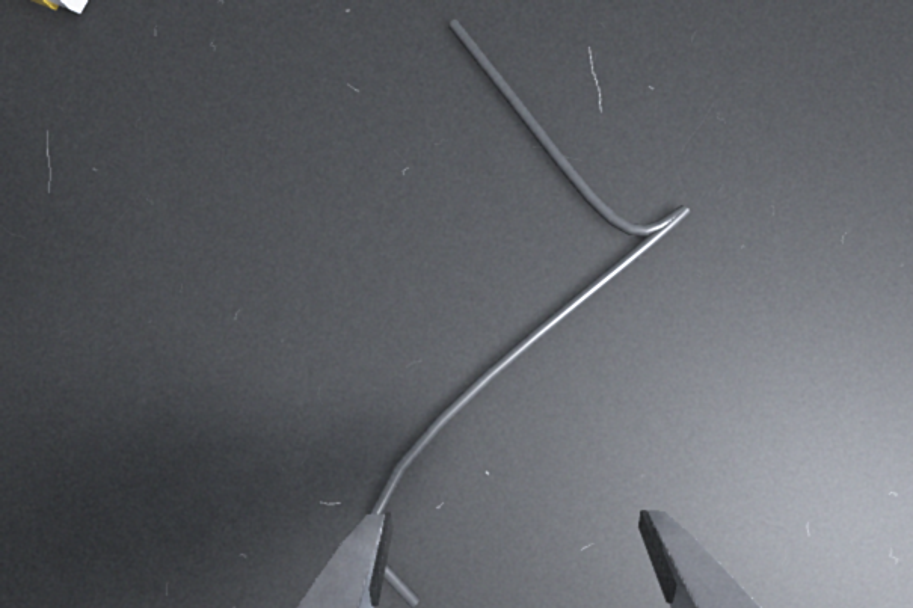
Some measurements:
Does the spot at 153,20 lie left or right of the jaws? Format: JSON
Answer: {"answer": "left"}
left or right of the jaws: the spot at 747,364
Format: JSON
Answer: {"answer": "right"}
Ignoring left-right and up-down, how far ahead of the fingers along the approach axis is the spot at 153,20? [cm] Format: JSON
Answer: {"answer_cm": 24.1}
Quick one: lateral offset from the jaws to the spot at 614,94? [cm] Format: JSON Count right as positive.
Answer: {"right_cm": 5.9}
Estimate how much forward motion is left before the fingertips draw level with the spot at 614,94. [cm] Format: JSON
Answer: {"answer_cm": 18.8}
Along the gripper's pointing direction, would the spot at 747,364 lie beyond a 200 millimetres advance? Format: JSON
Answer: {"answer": false}
